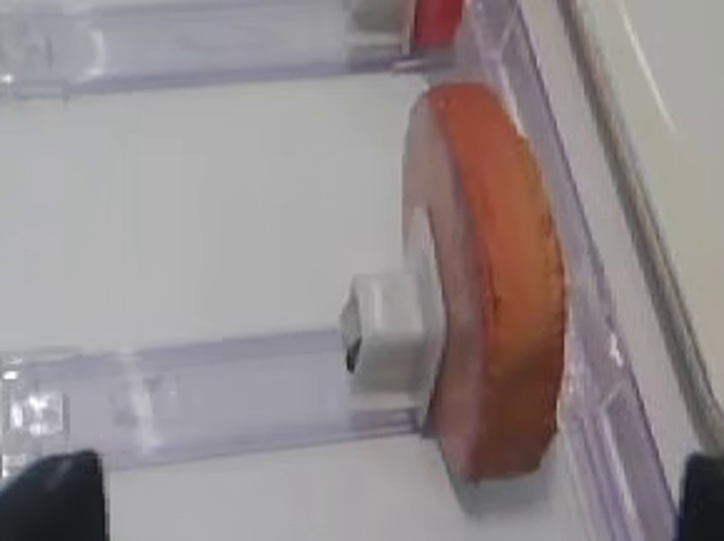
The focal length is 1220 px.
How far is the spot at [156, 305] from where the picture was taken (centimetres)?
34.5cm.

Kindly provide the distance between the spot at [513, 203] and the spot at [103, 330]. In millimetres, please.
137mm.

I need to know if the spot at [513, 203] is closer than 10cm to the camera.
No.

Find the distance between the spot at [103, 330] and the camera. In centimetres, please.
34.1cm.

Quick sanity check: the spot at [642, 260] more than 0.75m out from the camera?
No.

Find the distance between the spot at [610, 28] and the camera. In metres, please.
0.413m.

